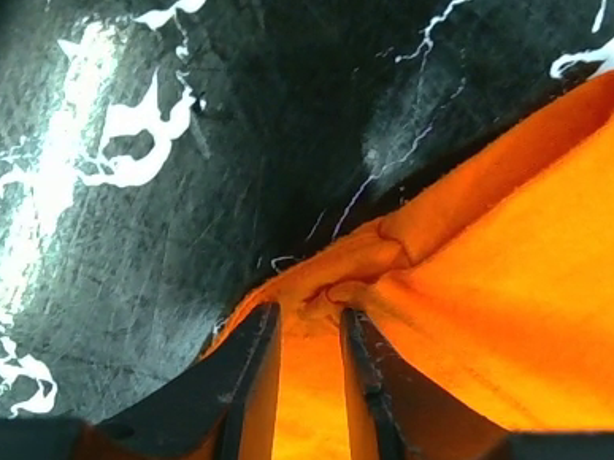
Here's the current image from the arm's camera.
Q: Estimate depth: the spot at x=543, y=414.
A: Approximately 16.3 centimeters
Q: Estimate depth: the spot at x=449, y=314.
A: Approximately 15.0 centimeters
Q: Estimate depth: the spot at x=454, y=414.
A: Approximately 8.3 centimeters
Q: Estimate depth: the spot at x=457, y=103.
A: Approximately 13.7 centimeters
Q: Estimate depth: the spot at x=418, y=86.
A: Approximately 13.5 centimeters
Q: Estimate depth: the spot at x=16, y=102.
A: Approximately 13.1 centimeters
